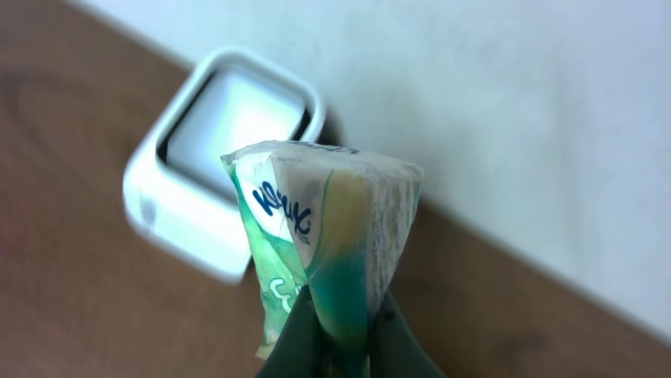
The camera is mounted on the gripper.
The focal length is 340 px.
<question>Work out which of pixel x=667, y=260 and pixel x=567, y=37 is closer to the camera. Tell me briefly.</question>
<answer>That would be pixel x=567, y=37.</answer>
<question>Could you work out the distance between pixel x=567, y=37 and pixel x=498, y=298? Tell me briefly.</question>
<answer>I get 8.3 in.</answer>
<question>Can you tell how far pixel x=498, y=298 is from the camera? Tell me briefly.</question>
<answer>Around 11.5 in.</answer>
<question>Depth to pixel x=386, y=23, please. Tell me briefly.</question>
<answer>Around 8.6 in.</answer>
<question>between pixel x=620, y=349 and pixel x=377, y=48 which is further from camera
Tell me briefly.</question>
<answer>That would be pixel x=620, y=349.</answer>
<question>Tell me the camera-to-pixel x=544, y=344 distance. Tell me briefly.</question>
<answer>11.1 in, roughly.</answer>
